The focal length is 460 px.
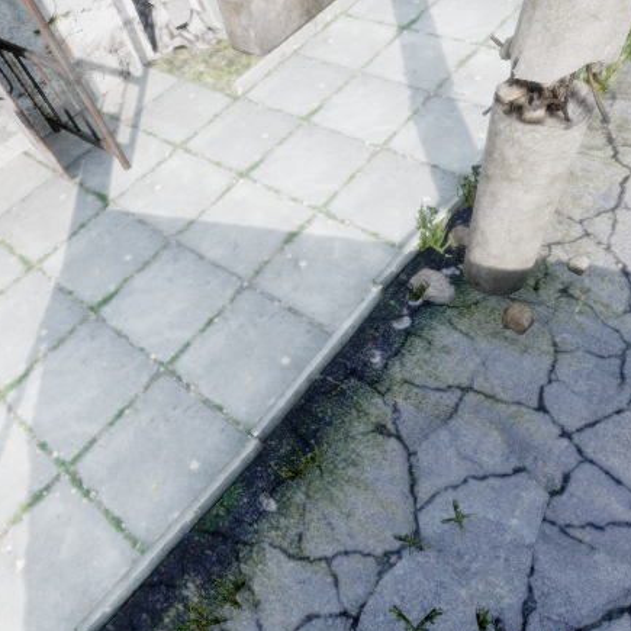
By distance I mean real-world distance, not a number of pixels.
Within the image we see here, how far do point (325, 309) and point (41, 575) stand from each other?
106 inches

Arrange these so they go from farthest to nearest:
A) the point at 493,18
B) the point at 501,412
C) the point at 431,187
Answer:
1. the point at 493,18
2. the point at 431,187
3. the point at 501,412

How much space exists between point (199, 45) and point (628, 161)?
5.41 meters

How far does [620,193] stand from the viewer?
398 cm

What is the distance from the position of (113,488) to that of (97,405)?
71 centimetres

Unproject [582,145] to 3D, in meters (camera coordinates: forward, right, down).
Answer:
(4.36, 2.44, -1.53)

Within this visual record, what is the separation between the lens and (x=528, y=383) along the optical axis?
3157 mm

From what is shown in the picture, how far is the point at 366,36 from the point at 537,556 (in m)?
5.94

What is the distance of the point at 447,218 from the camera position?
4024mm

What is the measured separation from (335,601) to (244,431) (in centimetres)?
124

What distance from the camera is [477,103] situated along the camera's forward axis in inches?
194

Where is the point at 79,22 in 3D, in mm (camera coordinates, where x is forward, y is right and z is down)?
(5666, -2761, -3395)

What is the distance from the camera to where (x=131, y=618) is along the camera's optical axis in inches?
106

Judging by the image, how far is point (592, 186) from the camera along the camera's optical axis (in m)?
4.07

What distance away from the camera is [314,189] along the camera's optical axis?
4.59 meters

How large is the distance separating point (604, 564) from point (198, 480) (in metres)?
2.48

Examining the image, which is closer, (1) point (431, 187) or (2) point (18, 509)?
(2) point (18, 509)

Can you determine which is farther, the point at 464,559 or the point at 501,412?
the point at 501,412

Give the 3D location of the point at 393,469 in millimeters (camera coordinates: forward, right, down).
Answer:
(2963, 510, 1009)

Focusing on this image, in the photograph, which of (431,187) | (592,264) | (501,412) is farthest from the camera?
(431,187)

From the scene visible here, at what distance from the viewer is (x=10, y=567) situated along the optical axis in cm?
297

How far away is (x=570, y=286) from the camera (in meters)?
3.54
